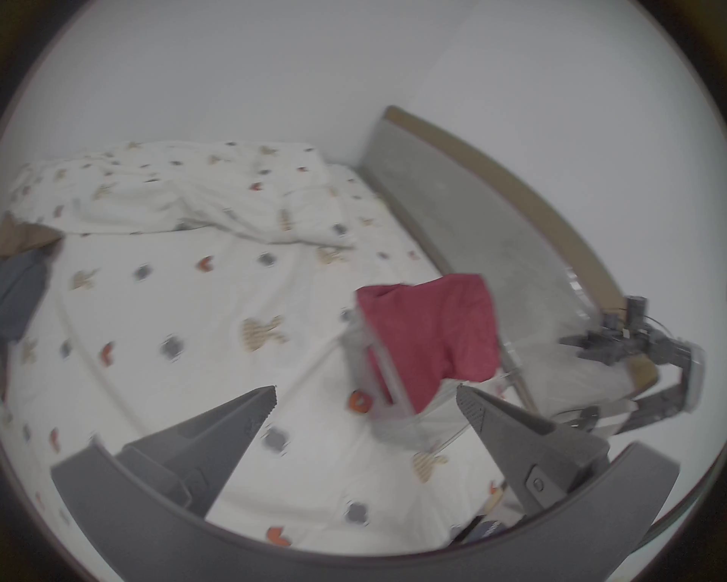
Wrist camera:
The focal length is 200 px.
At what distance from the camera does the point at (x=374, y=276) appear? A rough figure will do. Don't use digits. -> Fifty-three centimetres
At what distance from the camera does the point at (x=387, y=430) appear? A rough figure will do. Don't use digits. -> Thirty centimetres
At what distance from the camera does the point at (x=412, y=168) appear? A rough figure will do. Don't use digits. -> Seventy-two centimetres
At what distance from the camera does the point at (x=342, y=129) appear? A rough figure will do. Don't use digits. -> Eighty-one centimetres
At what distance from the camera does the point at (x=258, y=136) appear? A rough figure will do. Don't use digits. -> Sixty-five centimetres
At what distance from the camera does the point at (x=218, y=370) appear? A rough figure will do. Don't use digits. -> Twenty-five centimetres
